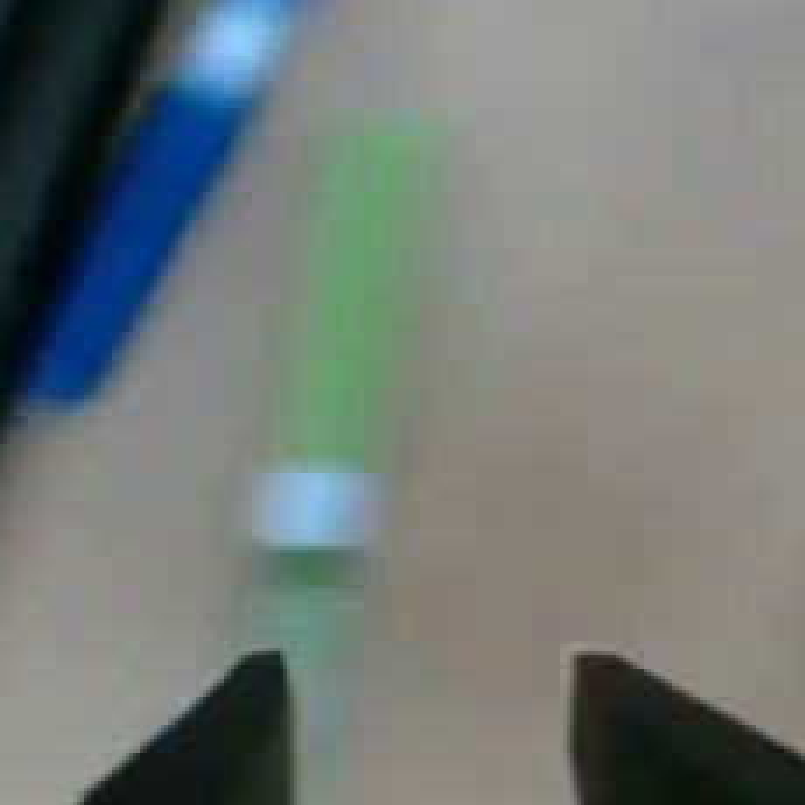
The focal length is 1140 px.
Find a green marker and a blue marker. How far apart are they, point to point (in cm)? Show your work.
Green marker: at (327, 383), depth ≈ 14.9 cm
Blue marker: at (187, 155), depth ≈ 14.6 cm
Offset across the image ≈ 3.4 cm
Depth offset = 14.9 - 14.6 = 0.3 cm
Distance = √(offset across the image² + depth offset²) = √(3.4² + 0.3²) = 3.4 cm
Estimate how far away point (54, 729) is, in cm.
15.9
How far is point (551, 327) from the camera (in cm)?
14.5
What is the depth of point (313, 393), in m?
0.149
